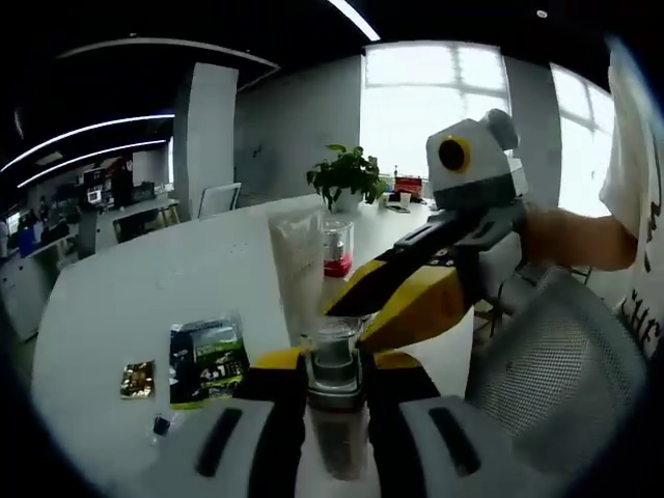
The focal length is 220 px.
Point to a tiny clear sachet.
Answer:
[160,424]

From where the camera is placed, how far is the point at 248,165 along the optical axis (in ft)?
10.720

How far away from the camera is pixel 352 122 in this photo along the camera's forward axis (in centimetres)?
235.2

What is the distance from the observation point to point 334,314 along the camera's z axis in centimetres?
12.2

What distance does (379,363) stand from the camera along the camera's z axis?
0.275 feet

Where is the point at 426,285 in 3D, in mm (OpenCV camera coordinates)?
(37, 15, 83)

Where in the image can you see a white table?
(125, 300)

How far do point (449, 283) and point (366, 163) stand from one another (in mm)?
1013

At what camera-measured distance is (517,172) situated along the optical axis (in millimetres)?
107

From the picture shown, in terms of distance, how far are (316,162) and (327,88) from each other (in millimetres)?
1059

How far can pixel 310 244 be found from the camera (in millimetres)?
175

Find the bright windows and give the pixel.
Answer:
[431,100]

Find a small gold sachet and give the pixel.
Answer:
(136, 379)

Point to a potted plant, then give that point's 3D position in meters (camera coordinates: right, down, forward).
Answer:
[348,176], at (0.054, -0.324, 0.955)

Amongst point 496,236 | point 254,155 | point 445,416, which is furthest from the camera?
point 254,155

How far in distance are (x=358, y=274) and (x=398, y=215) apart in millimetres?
983

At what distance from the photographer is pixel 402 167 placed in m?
2.277

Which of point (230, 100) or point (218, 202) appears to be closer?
point (218, 202)

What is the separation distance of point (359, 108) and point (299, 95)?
97.5 centimetres

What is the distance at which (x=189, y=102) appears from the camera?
178.5 cm

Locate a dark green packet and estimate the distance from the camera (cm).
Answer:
(208, 359), 22.2 cm

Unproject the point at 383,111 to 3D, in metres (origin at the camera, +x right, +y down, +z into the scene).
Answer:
(0.549, -1.593, 2.150)
